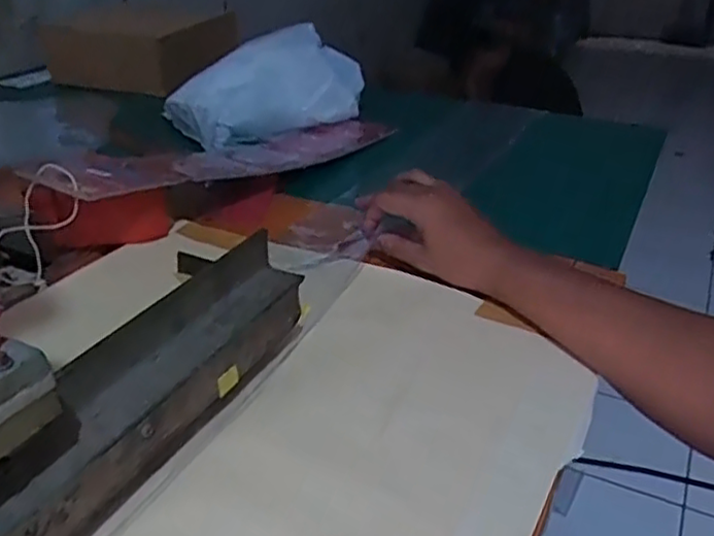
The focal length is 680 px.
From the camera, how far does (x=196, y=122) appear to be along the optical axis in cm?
97.7

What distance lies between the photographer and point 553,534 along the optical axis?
1366mm

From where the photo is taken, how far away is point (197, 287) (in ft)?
1.556

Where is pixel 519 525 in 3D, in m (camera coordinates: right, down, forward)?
(0.096, 0.152, 0.401)

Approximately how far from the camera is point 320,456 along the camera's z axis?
43.5cm

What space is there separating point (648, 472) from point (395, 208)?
1.195 meters

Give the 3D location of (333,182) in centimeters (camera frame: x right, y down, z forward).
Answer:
(-3.5, -12.7, 101.4)

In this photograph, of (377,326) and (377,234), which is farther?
(377,234)

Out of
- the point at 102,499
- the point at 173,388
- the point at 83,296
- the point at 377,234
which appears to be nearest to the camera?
the point at 102,499

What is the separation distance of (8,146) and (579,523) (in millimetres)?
1372

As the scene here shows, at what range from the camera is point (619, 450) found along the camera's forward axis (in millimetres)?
1526

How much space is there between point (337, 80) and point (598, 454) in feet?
3.396

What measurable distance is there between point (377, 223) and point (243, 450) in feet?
0.960

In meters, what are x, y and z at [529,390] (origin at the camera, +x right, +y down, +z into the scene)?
(0.127, 0.090, 0.500)

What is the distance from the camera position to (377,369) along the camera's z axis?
0.510m

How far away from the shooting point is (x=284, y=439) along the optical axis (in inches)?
17.47

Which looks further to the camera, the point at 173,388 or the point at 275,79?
the point at 275,79

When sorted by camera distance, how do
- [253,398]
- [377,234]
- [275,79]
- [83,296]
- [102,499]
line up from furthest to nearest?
[275,79] > [377,234] > [83,296] > [253,398] > [102,499]

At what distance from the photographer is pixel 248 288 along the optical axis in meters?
0.505

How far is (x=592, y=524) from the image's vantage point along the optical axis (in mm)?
1407

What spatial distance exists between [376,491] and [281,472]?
2.35 inches

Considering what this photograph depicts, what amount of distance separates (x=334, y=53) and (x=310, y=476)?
2.556 feet

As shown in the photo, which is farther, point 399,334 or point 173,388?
point 399,334
